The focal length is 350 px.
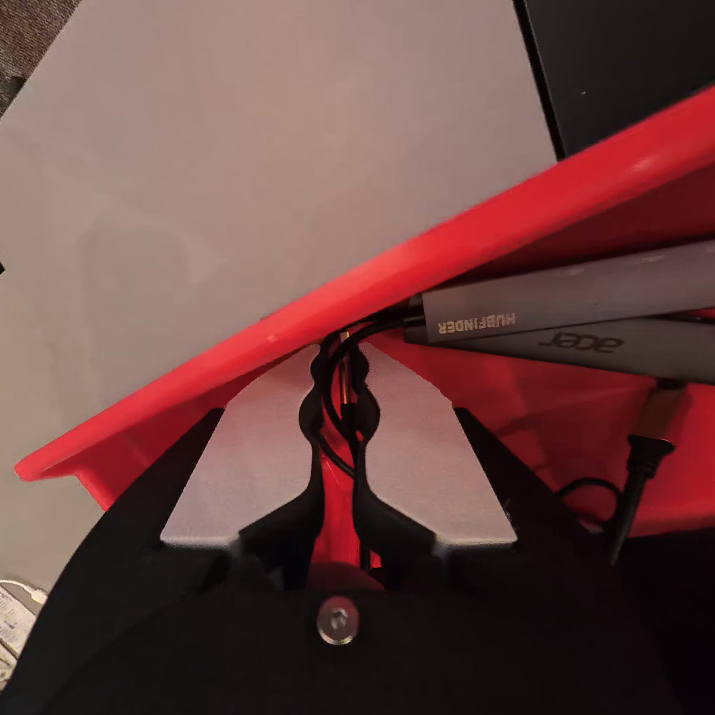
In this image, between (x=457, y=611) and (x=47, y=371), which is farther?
(x=47, y=371)

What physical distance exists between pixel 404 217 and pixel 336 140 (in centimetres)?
3.8

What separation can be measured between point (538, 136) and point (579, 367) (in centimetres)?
8.2

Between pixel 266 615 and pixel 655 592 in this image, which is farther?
pixel 655 592

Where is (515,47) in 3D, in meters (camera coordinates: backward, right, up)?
(-0.115, 0.047, 0.094)

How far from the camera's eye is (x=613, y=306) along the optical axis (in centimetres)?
11.4

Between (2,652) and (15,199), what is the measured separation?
993 mm

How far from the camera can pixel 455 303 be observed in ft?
0.411

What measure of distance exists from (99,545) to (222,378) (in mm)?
37

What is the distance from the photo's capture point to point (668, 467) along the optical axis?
0.466 feet

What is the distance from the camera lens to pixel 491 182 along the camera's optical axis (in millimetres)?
128

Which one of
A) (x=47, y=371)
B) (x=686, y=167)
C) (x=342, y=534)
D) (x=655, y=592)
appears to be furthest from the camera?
(x=47, y=371)

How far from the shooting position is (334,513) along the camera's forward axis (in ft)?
0.556

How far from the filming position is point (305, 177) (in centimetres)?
14.2

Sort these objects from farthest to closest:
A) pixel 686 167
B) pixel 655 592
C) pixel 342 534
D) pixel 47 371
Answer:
pixel 47 371 → pixel 342 534 → pixel 655 592 → pixel 686 167

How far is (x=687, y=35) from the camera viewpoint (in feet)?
0.348

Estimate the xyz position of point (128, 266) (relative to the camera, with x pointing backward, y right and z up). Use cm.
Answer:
(-17.7, -11.9, 4.6)

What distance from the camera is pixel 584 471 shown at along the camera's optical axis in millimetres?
152

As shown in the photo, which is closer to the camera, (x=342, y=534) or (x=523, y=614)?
(x=523, y=614)

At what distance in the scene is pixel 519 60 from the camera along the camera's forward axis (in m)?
0.116

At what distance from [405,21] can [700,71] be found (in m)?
0.085

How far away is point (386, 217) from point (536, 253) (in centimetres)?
5.6

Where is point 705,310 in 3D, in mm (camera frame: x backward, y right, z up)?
(-124, 115, 15)
